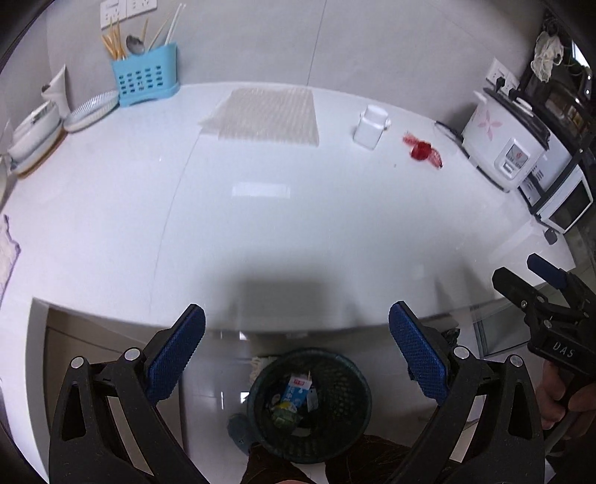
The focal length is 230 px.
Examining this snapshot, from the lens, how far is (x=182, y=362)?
80 millimetres

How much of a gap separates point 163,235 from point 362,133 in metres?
0.33

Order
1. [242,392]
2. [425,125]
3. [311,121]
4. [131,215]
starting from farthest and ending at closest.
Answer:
[242,392]
[425,125]
[311,121]
[131,215]

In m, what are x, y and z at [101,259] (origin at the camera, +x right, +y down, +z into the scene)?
(-0.212, 0.016, 0.184)

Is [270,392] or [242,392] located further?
[242,392]

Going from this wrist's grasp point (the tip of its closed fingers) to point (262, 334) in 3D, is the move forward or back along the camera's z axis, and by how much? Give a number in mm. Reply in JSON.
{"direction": "forward", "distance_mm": 52}

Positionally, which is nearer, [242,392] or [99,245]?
[99,245]

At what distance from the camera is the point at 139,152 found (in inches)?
10.87

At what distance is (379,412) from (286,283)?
1045 millimetres

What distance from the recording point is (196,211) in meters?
0.23

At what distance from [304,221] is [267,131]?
187 millimetres

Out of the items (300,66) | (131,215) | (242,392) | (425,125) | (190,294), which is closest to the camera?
(190,294)

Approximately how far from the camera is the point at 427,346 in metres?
0.07

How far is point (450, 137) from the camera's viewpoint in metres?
0.51

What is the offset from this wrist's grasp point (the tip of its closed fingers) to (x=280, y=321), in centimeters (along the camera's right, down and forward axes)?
(-1.3, 3.1, 5.8)

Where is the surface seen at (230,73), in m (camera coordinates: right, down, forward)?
(-0.159, -0.417, 0.424)

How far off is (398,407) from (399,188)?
1.07m

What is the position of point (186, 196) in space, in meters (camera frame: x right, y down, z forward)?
(-0.128, -0.057, 0.243)

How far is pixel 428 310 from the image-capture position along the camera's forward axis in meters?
0.21

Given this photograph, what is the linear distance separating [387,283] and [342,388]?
0.45 metres

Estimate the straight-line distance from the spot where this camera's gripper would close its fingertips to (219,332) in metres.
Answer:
0.09

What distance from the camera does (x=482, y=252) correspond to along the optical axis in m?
0.28

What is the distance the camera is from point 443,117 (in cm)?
52.4

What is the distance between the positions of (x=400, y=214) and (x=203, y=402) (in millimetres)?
1010

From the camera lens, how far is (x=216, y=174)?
26.6 centimetres

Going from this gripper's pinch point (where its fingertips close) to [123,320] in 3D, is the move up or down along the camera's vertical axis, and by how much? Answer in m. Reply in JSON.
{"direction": "down", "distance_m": 0.036}

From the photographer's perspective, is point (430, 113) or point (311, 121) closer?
point (311, 121)
